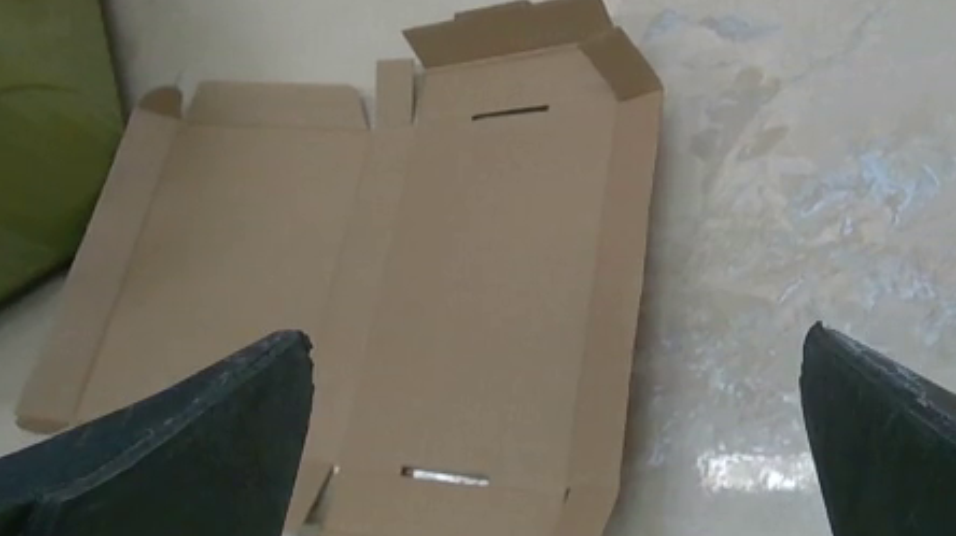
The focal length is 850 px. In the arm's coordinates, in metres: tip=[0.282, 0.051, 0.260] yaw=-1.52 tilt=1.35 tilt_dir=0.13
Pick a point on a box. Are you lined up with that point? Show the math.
Box: pixel (453, 244)
Going straight down, the gripper lands at: (749, 528)
Gap right in the image ≈ -0.142 m
Gap up in the image ≈ 0.152 m
Image right, in the arm's axes = (cos(yaw), sin(yaw)) = (cos(-1.52), sin(-1.52)) = (0.051, -0.999)
Image up, in the arm's axes = (-sin(yaw), cos(yaw)) = (0.999, 0.051)
Move = gap right × image right + gap up × image up = -0.142 × (0.051, -0.999) + 0.152 × (0.999, 0.051) = (0.145, 0.150) m
Goal = tip + move = (0.282, 0.051) + (0.145, 0.150) = (0.427, 0.201) m
Length of the move = √(0.145² + 0.150²) = 0.209 m
Lined up (within 0.02 m)? 0.209 ≥ 0.02, so no
